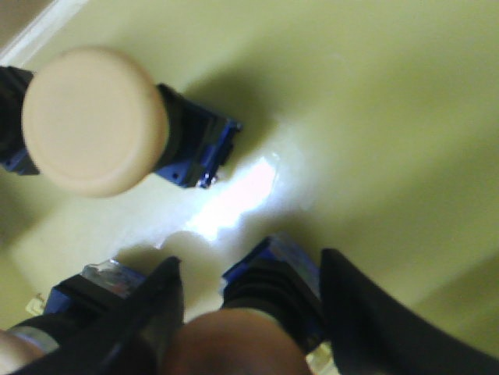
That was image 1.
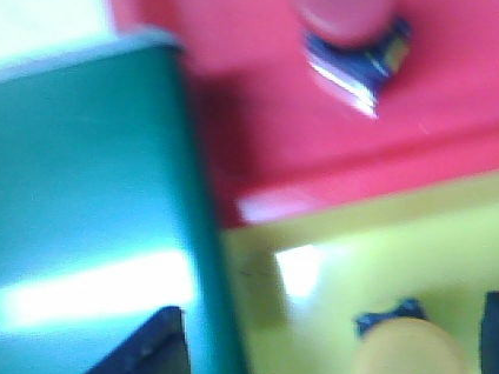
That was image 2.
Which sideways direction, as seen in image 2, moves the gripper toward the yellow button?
right
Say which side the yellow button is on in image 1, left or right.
left
